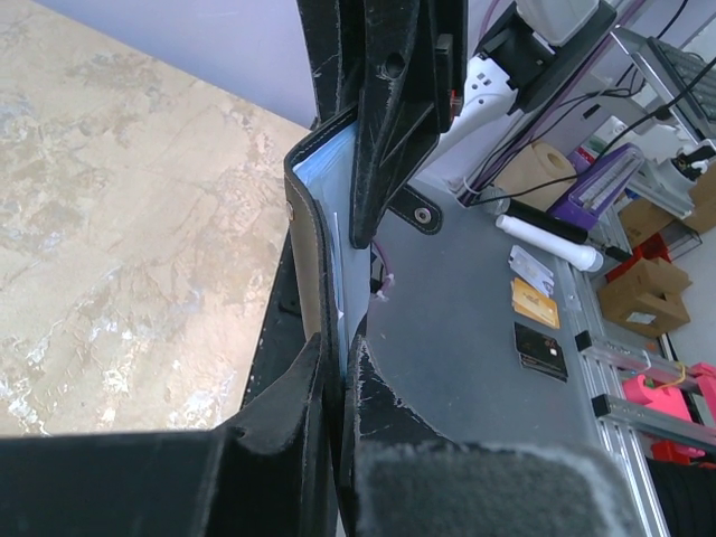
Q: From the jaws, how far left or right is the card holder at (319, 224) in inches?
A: About 0.2 inches left, I think.
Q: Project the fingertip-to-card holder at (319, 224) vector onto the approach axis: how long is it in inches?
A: Around 0.5 inches to go.
